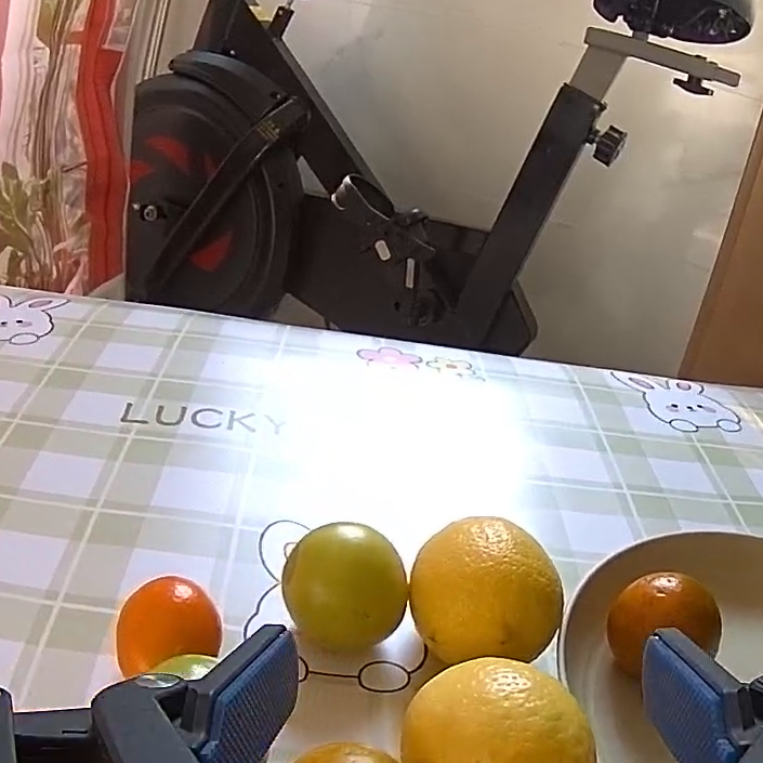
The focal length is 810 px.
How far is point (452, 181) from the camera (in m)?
1.386
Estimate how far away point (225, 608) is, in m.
0.299
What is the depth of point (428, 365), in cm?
51.1
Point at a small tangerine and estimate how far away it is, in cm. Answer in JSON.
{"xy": [167, 625], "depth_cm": 24.7}
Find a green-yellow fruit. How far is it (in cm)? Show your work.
Location: (345, 587)
Endpoints: (324, 524), (366, 651)
Span in the image = sqrt((366 - 324)^2 + (651 - 524)^2) = 134 px
Actual span: about 4.7 cm
Distance = focal length * actual span / span in the image = 810 * 4.7 / 134 = 28.4 cm
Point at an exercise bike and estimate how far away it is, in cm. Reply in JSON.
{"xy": [332, 149], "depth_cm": 110.6}
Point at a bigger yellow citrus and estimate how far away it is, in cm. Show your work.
Location: (486, 589)
Endpoints: (411, 593), (562, 586)
Span in the image = sqrt((562 - 411)^2 + (593 - 586)^2) = 151 px
Actual span: about 5.3 cm
Distance = focal length * actual span / span in the image = 810 * 5.3 / 151 = 28.4 cm
